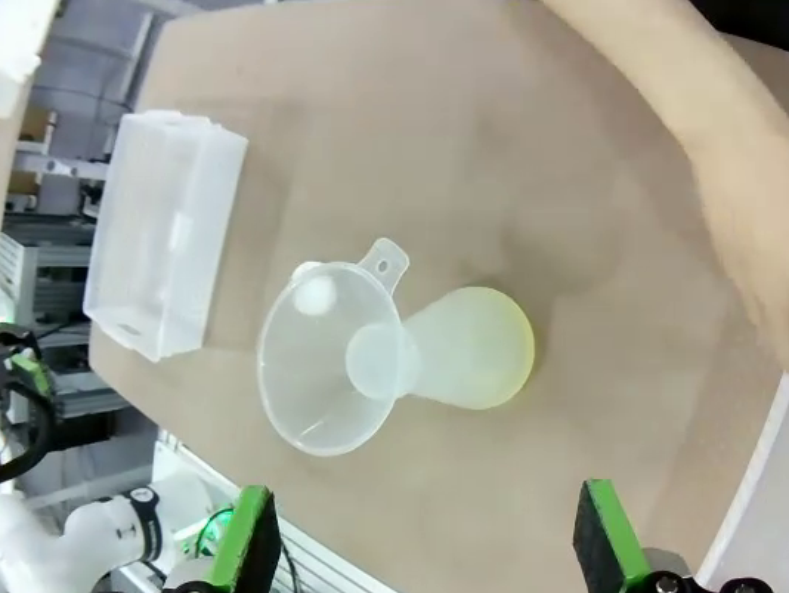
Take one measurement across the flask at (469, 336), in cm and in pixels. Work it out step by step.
Real size ≈ 10.2 cm
Edges: (464, 287), (477, 409)
Size in the image = √((477 − 464)² + (409 − 287)²) = 123 px
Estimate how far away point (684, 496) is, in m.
0.379
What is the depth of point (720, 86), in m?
0.217
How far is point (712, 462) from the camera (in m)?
0.366
